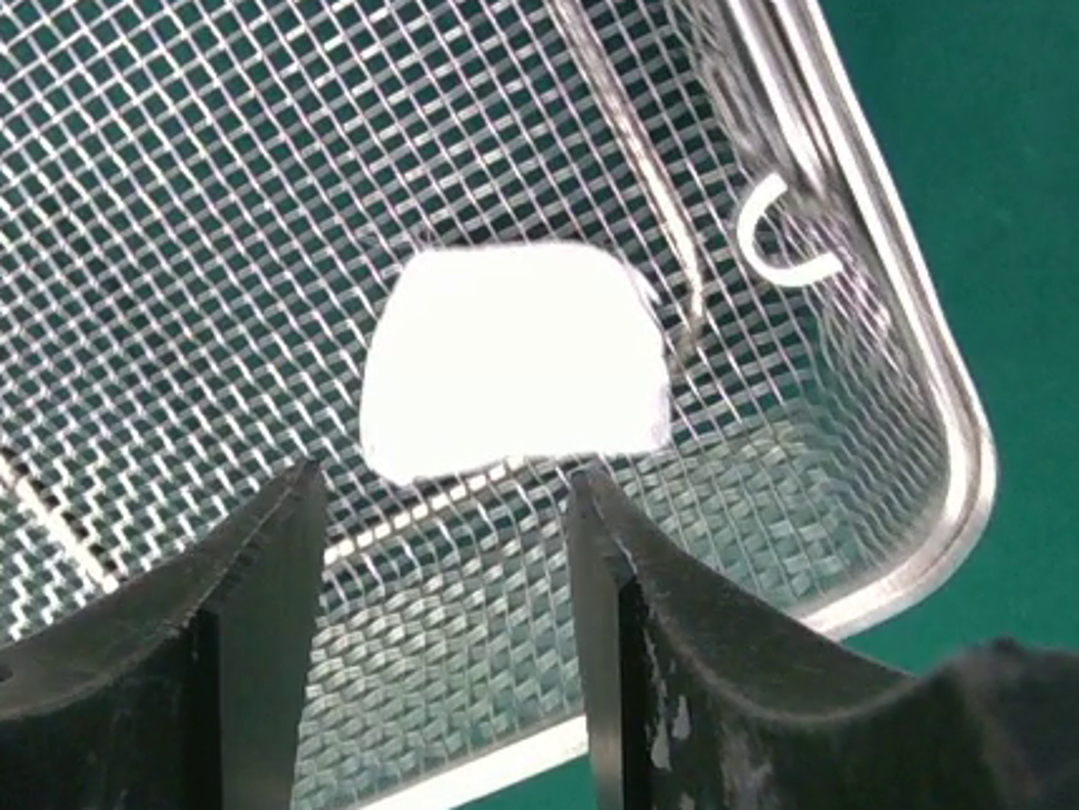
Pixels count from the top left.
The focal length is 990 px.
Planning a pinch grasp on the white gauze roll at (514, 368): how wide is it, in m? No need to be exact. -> Best guess: 0.06 m.
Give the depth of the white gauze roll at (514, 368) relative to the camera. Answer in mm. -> Somewhere near 203 mm.
